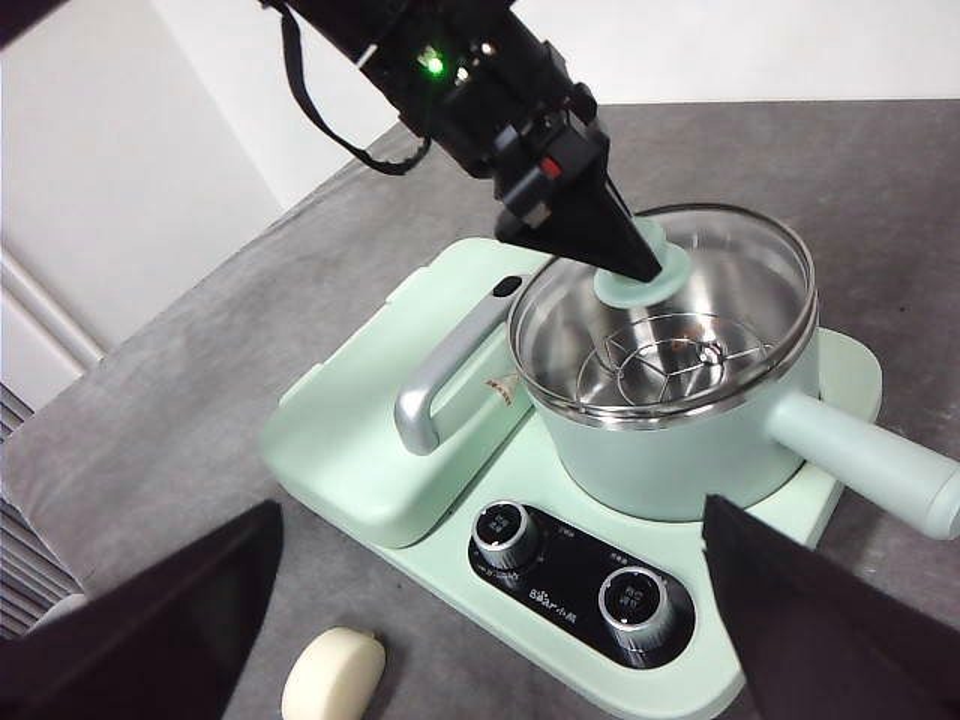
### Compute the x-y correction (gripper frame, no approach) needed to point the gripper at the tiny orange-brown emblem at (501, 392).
6 mm to the right / 106 mm down.

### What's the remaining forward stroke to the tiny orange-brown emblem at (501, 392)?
293 mm.

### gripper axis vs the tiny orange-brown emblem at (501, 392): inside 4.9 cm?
No.

